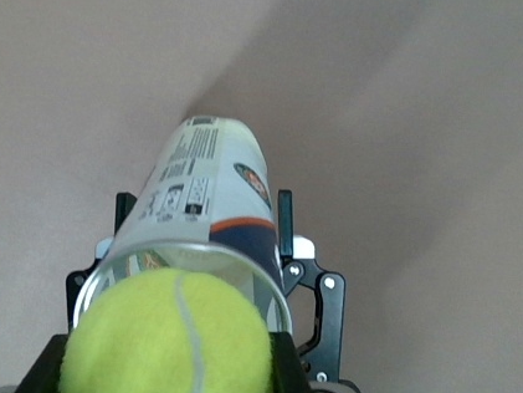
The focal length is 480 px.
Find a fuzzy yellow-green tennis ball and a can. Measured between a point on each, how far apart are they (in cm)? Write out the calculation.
Fuzzy yellow-green tennis ball: at (165, 386), depth ≈ 11.9 cm
Can: at (201, 215), depth ≈ 17.7 cm
Gap across the image ≈ 3.9 cm
Depth gap = 17.7 - 11.9 = 5.8 cm
Straight-line distance = √(gap across the image² + depth gap²) = √(3.9² + 5.8²) = 7.0 cm
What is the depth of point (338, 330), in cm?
23.9
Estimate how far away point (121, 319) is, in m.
0.132
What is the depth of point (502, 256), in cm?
36.7
